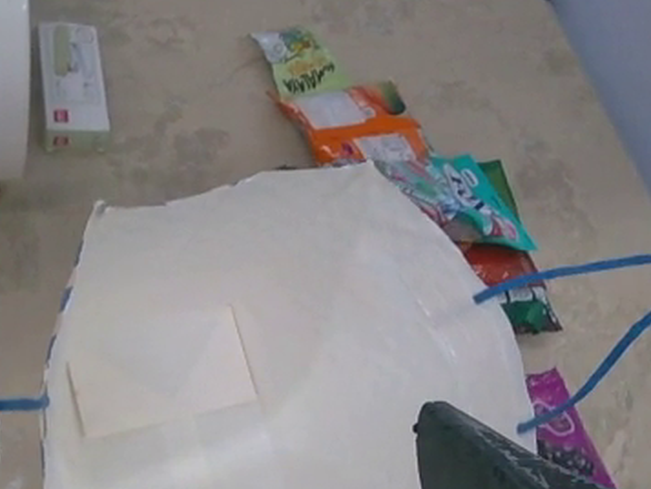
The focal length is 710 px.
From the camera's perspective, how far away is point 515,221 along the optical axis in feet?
2.28

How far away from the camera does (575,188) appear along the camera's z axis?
2.840ft

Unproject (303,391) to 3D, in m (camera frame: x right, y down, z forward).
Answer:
(-0.019, 0.124, 0.596)

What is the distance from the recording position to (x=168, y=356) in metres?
0.59

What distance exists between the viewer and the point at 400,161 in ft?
2.33

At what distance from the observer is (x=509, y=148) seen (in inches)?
33.43

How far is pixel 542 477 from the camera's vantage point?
0.334 feet

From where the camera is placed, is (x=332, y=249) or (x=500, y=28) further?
(x=500, y=28)

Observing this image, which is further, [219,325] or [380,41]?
[380,41]

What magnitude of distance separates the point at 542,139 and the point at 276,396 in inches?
18.59

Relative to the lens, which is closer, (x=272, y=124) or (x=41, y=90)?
(x=41, y=90)

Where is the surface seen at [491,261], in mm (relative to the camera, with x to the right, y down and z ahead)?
(148, 17, 663)

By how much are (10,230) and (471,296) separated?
393mm

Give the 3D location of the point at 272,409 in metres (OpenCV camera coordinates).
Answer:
(-0.046, 0.143, 0.605)

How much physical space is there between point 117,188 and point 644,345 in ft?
1.94

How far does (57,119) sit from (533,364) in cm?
51.6

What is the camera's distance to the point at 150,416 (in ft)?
1.84

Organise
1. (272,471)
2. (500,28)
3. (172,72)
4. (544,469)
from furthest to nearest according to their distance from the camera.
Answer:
(500,28) → (172,72) → (272,471) → (544,469)

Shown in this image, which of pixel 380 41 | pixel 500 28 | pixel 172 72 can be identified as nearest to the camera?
pixel 172 72

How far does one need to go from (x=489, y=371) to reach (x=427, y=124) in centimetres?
46.6

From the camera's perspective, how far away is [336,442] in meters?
0.56

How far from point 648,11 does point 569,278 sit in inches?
14.16

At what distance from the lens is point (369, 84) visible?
0.79 meters
